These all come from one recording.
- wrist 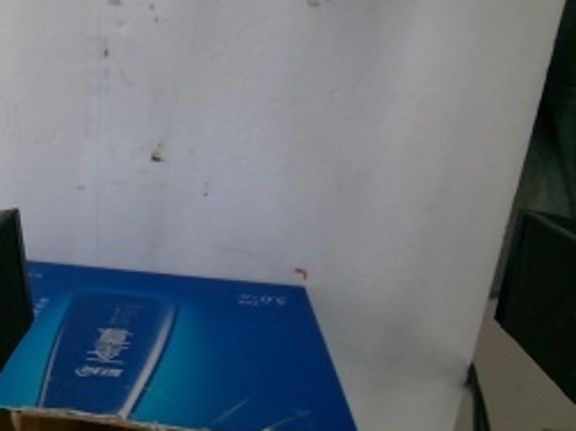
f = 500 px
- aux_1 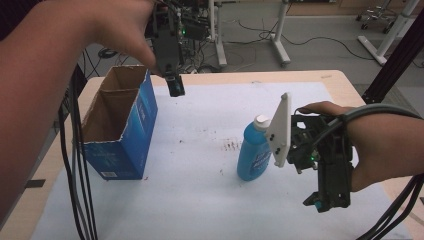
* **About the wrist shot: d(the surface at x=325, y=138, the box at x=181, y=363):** 0.180 m.
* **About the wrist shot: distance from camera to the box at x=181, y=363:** 0.253 m.
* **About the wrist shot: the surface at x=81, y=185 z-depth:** 0.332 m.
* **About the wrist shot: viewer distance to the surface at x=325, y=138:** 0.348 m.
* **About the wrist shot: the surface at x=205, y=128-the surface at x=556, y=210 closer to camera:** The surface at x=205, y=128.
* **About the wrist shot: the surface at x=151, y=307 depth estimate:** 0.307 m.
